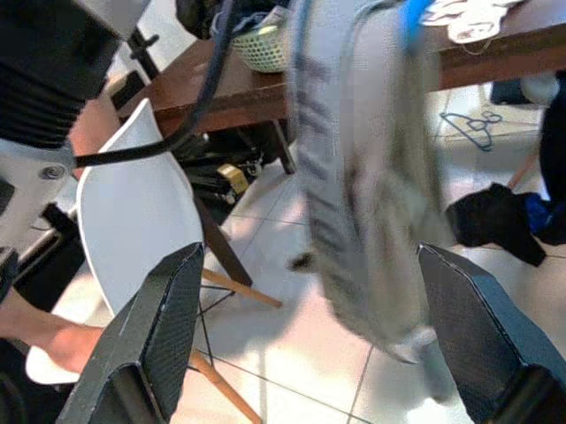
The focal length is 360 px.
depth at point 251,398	100.4 centimeters
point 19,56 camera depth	12.9 centimeters
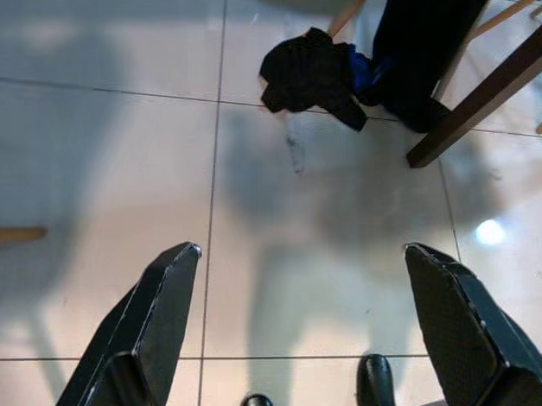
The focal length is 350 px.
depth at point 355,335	73.6 centimeters
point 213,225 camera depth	78.9 centimeters
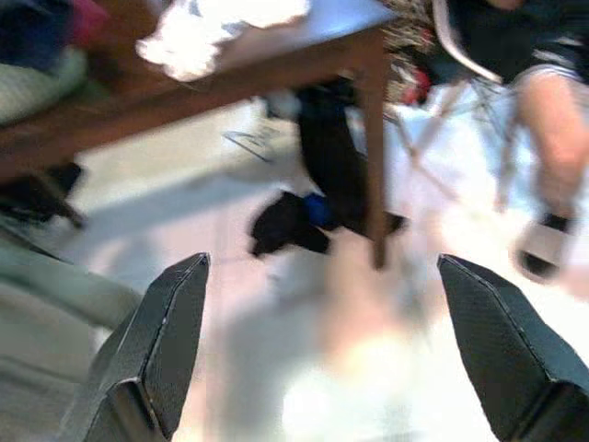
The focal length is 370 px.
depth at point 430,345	93.6 centimeters
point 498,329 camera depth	8.2 centimeters
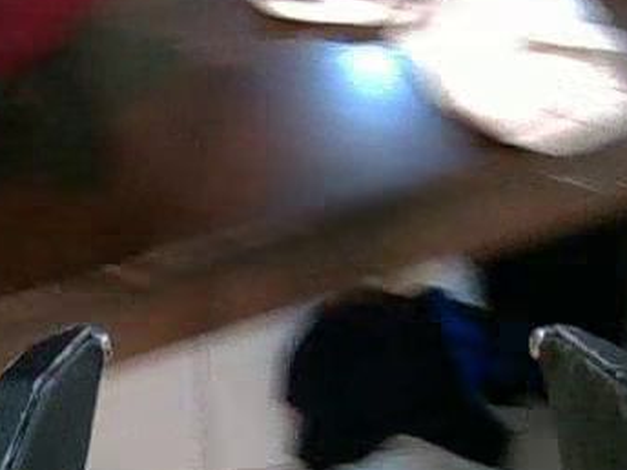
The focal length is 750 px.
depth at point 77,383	9.7 centimeters
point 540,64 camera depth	22.1 centimeters
